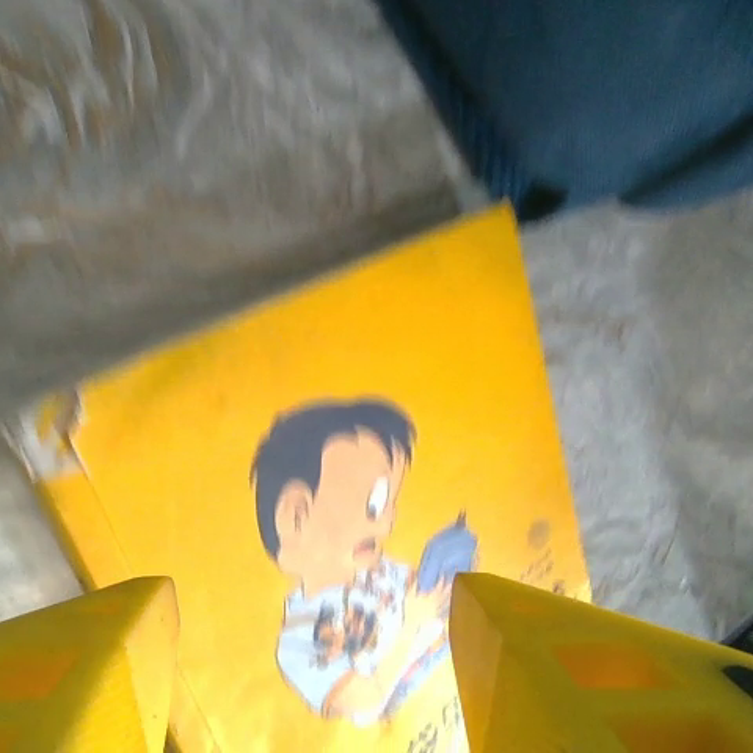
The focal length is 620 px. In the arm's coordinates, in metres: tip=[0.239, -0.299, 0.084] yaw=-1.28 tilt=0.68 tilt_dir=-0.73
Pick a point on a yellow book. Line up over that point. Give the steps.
Yellow book: at (342, 447)
Going straight down, the gripper lands at: (172, 511)
Error right in the image ~ 0.046 m
Error up in the image ~ 0.008 m
Image right, in the arm's axes = (cos(yaw), sin(yaw)) = (cos(-1.28), sin(-1.28)) = (0.287, -0.958)
Image up, in the arm's axes = (-sin(yaw), cos(yaw)) = (0.958, 0.287)
Move = error right * image right + error up * image up = 0.046 * (0.287, -0.958) + 0.008 * (0.958, 0.287) = (0.021, -0.042) m
New position = tip + move = (0.239, -0.299) + (0.021, -0.042) = (0.260, -0.341) m
Distance to move = sqrt(0.021**2 + (-0.042)**2) = 0.047 m
Lined up to begin with (within 0.02 m)? 0.047 >= 0.02, so no
